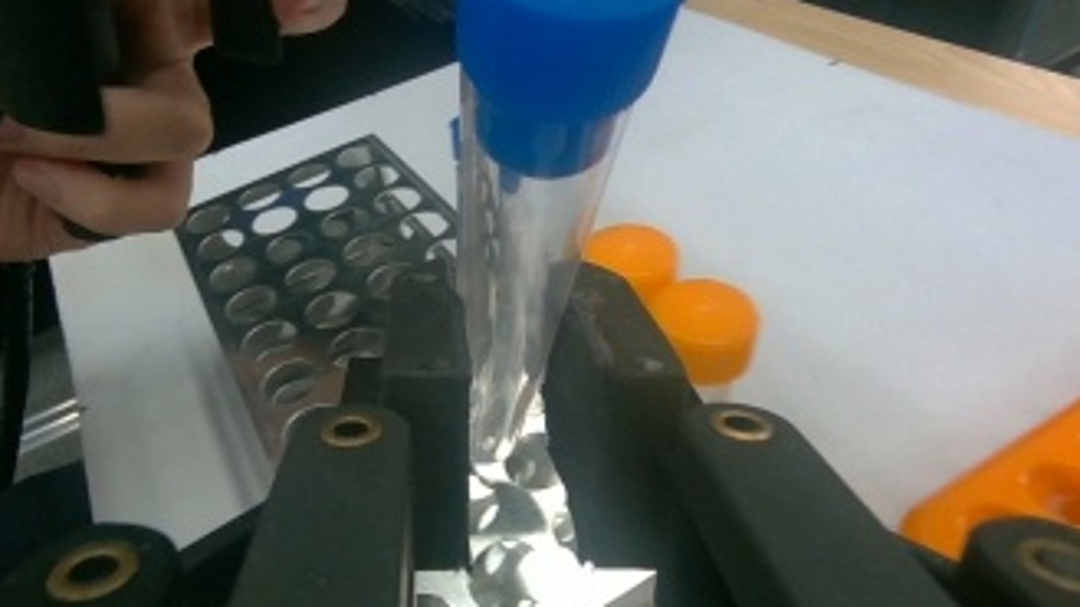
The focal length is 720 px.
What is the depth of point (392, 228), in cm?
27.4
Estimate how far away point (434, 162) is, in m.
0.449
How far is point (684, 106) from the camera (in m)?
0.448
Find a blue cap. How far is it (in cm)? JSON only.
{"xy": [576, 57], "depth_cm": 4.7}
